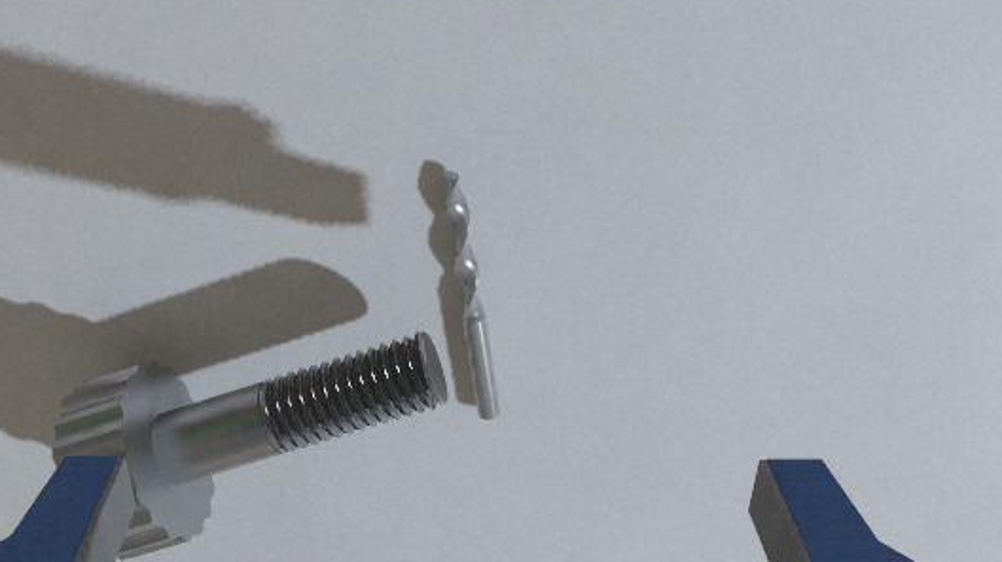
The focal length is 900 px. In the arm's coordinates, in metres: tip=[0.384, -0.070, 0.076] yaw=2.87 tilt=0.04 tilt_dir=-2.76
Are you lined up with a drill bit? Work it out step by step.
Drill bit: pixel (472, 301)
Where the gripper would land: (430, 295)
Error right in the image ≈ 0.009 m
Error up in the image ≈ 0.001 m
Image right, in the arm's axes = (cos(yaw), sin(yaw)) = (cos(2.87), sin(2.87)) = (-0.963, 0.268)
Image up, in the arm's axes = (-sin(yaw), cos(yaw)) = (-0.268, -0.963)
Move = error right × image right + error up × image up = 0.009 × (-0.963, 0.268) + 0.001 × (-0.268, -0.963) = (-0.009, 0.001) m
Goal = tip + move = (0.384, -0.070) + (-0.009, 0.001) = (0.375, -0.069) m
Length of the move = √((-0.009)² + 0.001²) = 0.009 m
Lined up (within 0.02 m)? 0.009 < 0.02, so yes
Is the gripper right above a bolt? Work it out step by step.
Bolt: pixel (232, 426)
Where the gripper would land: (430, 295)
Error right in the image ≈ -0.040 m
Error up in the image ≈ -0.014 m
Image right, in the arm's axes = (cos(yaw), sin(yaw)) = (cos(2.87), sin(2.87)) = (-0.963, 0.268)
Image up, in the arm's axes = (-sin(yaw), cos(yaw)) = (-0.268, -0.963)
Move = error right × image right + error up × image up = -0.040 × (-0.963, 0.268) + (-0.014) × (-0.268, -0.963) = (0.042, 0.003) m
Goal = tip + move = (0.384, -0.070) + (0.042, 0.003) = (0.426, -0.067) m
Length of the move = √(0.042² + 0.003²) = 0.042 m
Lined up (within 0.02 m)? 0.042 ≥ 0.02, so no
